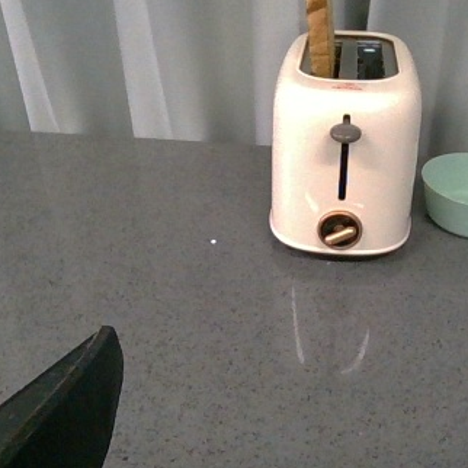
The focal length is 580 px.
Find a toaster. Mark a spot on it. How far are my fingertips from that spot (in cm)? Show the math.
Where the fingertips would meet: pixel (347, 351), depth ~ 10.2 cm
Toaster: pixel (346, 130), depth ~ 45.5 cm
Forward = object depth - fingertip depth = 45.5 - 10.2 = 35.3 cm
Right of the fingertips ~ 3.1 cm
Down from the fingertips ~ -9.9 cm
Distance = sqrt(forward**2 + right**2 + down**2) = sqrt(35.3**2 + 3.1**2 + (-9.9)**2) = 36.8 cm
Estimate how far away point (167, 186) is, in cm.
67.5
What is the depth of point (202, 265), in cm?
54.0
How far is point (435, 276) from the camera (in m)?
0.53
